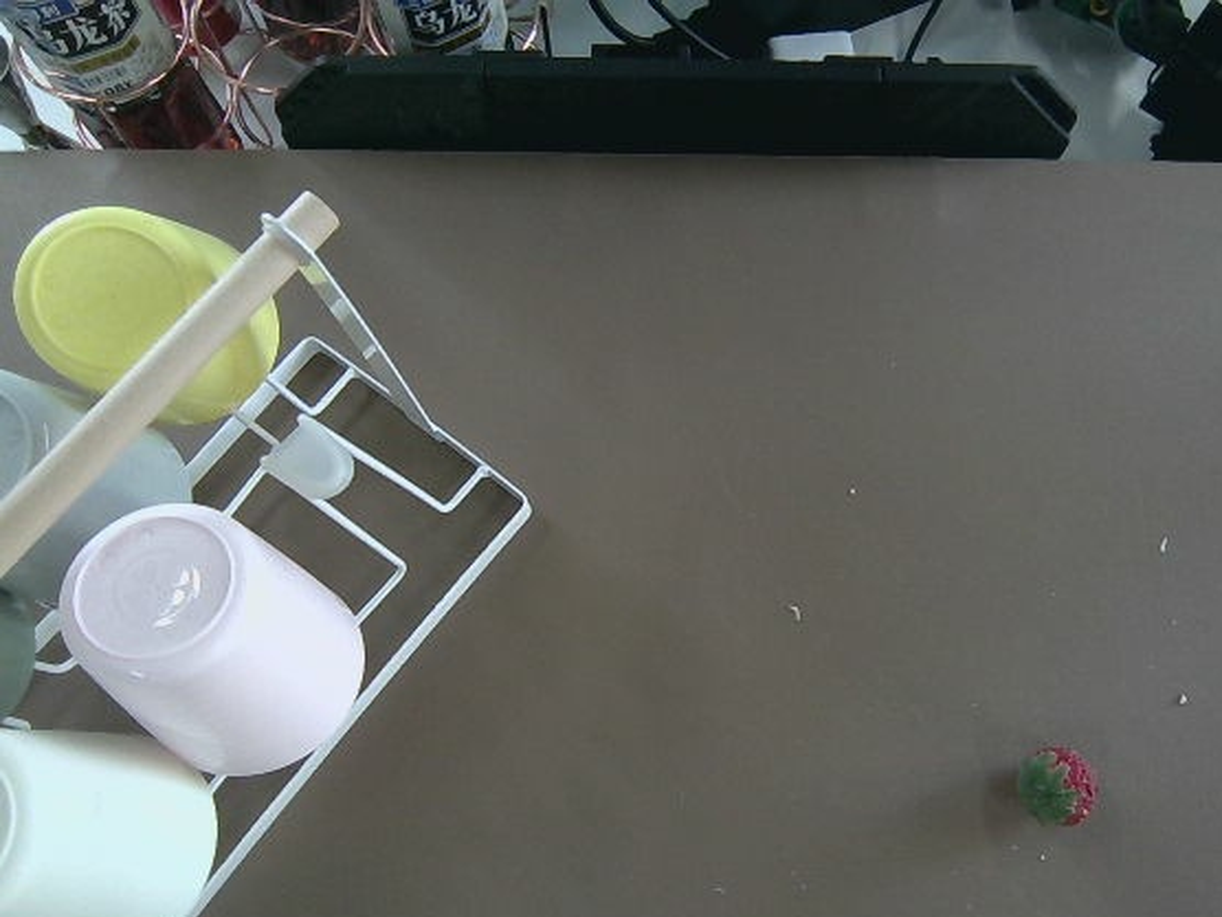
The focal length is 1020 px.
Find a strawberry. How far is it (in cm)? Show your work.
Position in the image: (1058, 786)
Opposite edges: (1031, 812), (1083, 761)
Span in pixels = sqrt((1083 - 1031)^2 + (812 - 761)^2) = 73 px
True span: about 3.0 cm
Depth = focal length * true span / span in pixels = 1020 * 3.0 / 73 = 41.9 cm
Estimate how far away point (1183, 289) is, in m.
0.509
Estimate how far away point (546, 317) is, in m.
0.490
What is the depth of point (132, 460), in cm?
35.0
